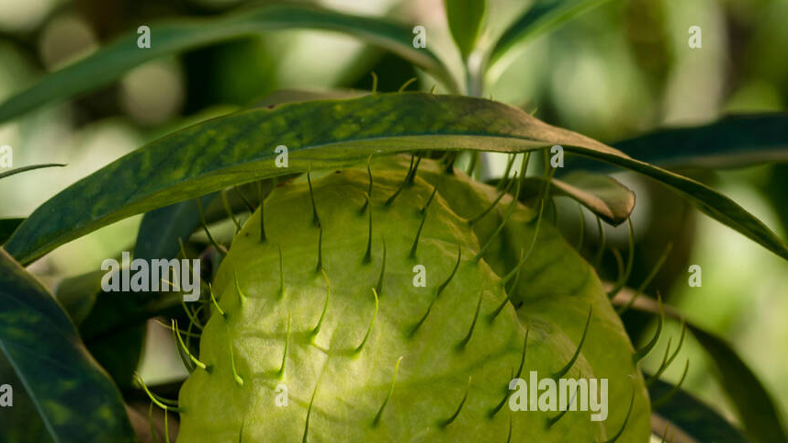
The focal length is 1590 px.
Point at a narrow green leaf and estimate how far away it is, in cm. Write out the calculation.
Position in the image: (323, 152)
Endpoints: (13, 235), (748, 211)
Span in pixels = √((748 − 13)² + (235 − 211)²) = 735 px
Actual span ≈ 8.4 cm
Distance = focal length × actual span ÷ span in pixels = 1590 × 8.4 ÷ 735 = 18.2 cm
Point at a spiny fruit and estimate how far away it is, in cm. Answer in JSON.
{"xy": [403, 434], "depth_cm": 18.2}
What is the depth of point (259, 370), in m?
0.185
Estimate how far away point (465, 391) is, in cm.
18.4
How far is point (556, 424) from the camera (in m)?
0.189
